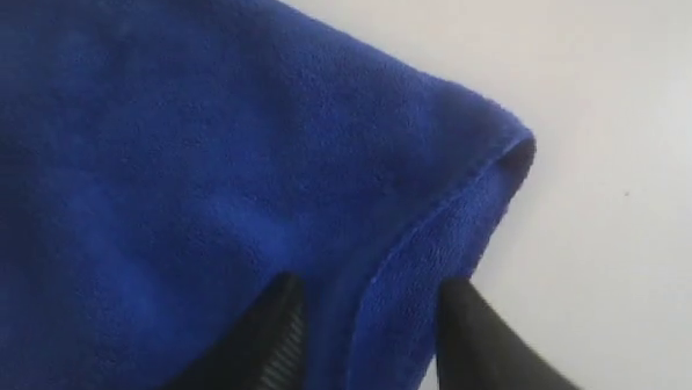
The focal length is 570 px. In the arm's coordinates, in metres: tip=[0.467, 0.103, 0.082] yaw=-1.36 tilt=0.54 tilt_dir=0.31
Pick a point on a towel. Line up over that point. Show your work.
Towel: at (204, 142)
Spot straight below the gripper: (375, 306)
Error right in the image ≈ -0.058 m
Error up in the image ≈ 0.052 m
Image right, in the arm's axes = (cos(yaw), sin(yaw)) = (cos(-1.36), sin(-1.36)) = (0.209, -0.978)
Image up, in the arm's axes = (-sin(yaw), cos(yaw)) = (0.978, 0.209)
Move = error right × image right + error up × image up = -0.058 × (0.209, -0.978) + 0.052 × (0.978, 0.209) = (0.039, 0.068) m
New position = tip + move = (0.467, 0.103) + (0.039, 0.068) = (0.506, 0.171) m
Length of the move = √(0.039² + 0.068²) = 0.078 m
Lined up to begin with (within 0.02 m)? 0.078 ≥ 0.02, so no
